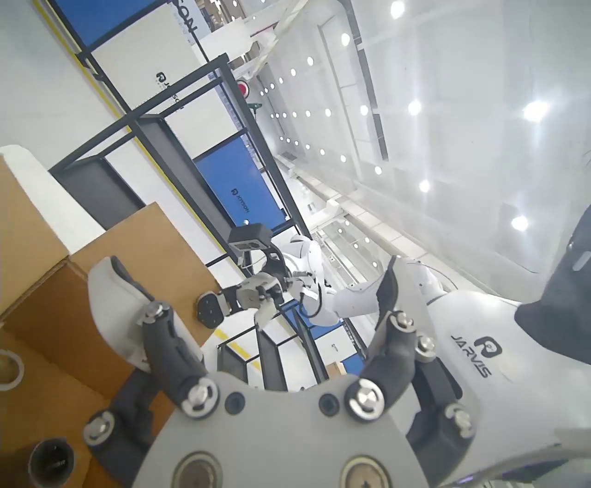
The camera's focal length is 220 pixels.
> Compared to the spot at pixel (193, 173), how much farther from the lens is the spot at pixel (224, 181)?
1.93 metres
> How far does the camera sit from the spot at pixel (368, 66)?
4.07 metres
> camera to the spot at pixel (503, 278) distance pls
4.05 metres
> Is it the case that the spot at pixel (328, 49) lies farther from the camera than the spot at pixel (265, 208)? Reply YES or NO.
YES
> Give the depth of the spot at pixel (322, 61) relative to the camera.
4.63 metres
